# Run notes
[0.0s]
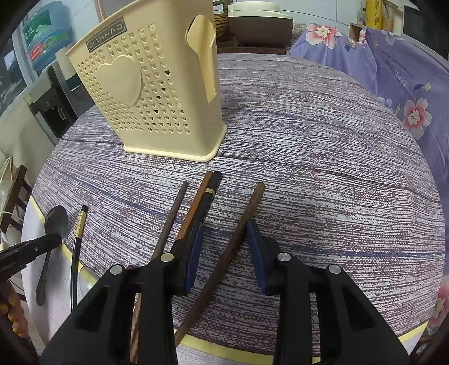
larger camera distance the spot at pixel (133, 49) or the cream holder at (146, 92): cream holder at (146, 92)
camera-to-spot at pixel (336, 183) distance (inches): 5.4
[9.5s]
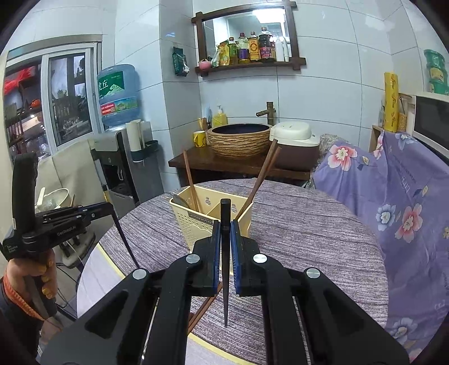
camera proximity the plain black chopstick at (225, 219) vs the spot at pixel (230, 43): plain black chopstick at (225, 219)
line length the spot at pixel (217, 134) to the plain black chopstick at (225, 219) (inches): 30.4
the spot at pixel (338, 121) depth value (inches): 35.8
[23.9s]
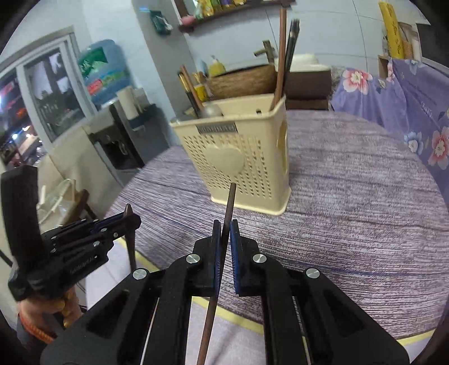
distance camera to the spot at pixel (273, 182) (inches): 8.0
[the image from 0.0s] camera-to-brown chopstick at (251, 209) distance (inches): 5.2
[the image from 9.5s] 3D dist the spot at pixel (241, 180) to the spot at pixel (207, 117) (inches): 30.0
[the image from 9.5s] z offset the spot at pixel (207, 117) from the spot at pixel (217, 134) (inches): 15.7
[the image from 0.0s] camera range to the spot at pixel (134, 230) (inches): 5.3
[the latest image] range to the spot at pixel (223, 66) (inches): 38.4
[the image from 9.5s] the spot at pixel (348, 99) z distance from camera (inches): 31.9
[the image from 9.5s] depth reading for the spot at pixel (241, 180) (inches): 26.8
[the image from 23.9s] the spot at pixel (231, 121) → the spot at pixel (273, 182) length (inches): 3.5
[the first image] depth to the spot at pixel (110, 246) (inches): 5.0
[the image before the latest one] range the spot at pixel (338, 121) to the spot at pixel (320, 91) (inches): 9.1
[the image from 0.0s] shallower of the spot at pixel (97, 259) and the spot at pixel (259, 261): spot at pixel (259, 261)
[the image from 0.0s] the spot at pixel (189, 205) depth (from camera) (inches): 5.7
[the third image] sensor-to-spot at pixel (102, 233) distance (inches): 5.0
